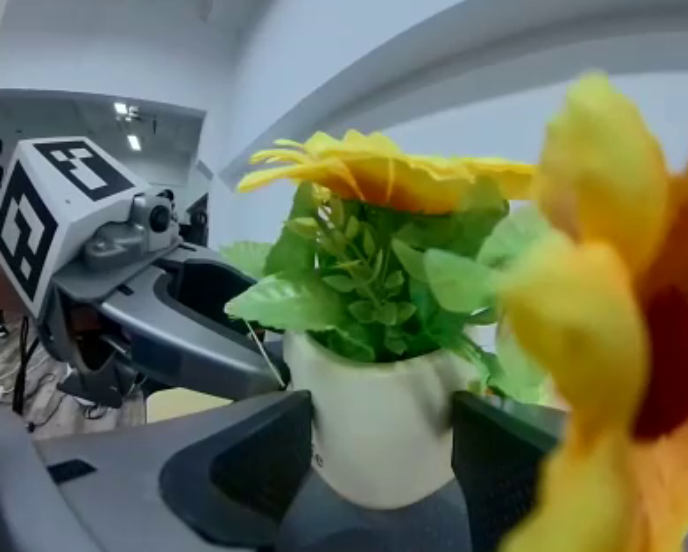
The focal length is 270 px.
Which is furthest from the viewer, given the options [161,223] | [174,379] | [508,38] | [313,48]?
[313,48]

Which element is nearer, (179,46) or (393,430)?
(393,430)

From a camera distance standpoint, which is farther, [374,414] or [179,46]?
[179,46]

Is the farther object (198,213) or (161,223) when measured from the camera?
(198,213)

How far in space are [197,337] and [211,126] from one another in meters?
3.061

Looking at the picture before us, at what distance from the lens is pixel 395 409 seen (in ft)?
0.303

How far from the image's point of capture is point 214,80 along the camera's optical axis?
7.685 ft

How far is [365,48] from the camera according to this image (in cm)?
60.6

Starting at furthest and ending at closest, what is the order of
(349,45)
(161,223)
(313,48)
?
(313,48) → (349,45) → (161,223)

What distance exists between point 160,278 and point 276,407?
12.9cm

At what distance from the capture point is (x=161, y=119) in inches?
177.66

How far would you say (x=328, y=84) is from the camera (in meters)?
0.779

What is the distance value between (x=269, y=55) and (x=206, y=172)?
1628 millimetres

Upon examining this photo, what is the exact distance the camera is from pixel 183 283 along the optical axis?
190mm

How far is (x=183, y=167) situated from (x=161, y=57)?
417.8 centimetres

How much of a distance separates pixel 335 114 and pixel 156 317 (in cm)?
111.0

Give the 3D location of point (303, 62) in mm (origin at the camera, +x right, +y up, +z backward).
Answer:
(-195, 888, -936)

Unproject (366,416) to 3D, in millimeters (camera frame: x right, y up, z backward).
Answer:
(8, -53, -95)

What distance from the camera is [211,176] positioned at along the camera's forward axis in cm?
258.5

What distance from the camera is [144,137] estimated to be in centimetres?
506.4

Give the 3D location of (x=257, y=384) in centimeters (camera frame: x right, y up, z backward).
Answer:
(-4.3, -5.3, -12.6)

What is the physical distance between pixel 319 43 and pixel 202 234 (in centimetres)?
227.9

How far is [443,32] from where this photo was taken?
1.505 ft
